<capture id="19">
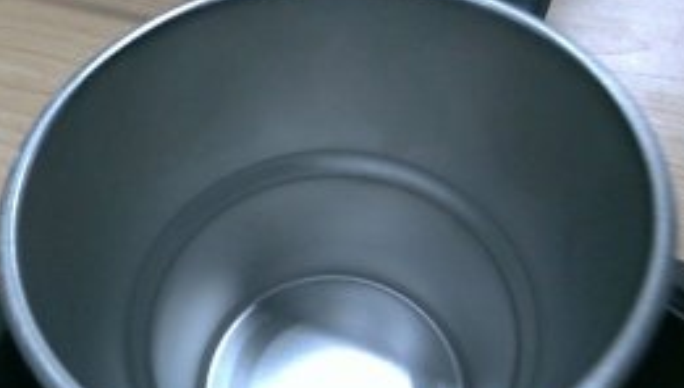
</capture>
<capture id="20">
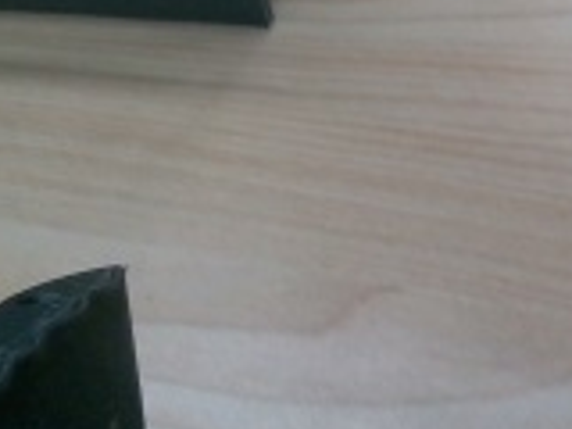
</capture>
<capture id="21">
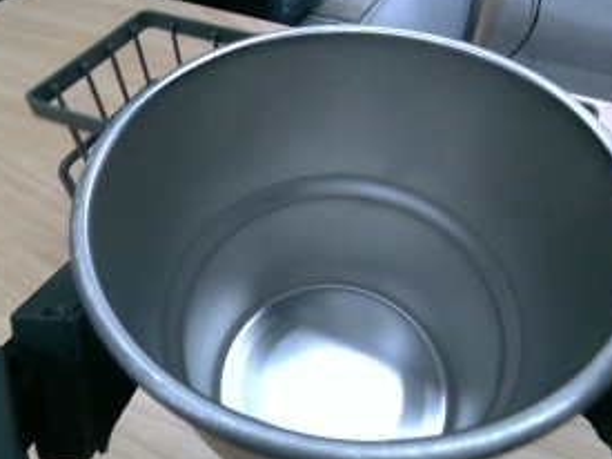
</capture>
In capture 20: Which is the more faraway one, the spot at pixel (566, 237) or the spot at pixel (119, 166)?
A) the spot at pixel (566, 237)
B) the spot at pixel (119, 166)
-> B
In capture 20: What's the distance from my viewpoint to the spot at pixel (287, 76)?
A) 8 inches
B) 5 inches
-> A
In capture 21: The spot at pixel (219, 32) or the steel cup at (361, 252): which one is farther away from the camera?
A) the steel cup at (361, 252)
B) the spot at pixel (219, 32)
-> B
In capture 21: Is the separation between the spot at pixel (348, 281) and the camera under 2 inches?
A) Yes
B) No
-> B
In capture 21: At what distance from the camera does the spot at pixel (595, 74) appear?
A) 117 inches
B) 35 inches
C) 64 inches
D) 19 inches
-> C
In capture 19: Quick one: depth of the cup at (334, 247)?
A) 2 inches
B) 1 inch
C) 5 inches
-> C
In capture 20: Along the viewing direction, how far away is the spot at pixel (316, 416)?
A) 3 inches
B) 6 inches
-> B
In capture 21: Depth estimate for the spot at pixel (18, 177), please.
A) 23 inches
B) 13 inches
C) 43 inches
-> B
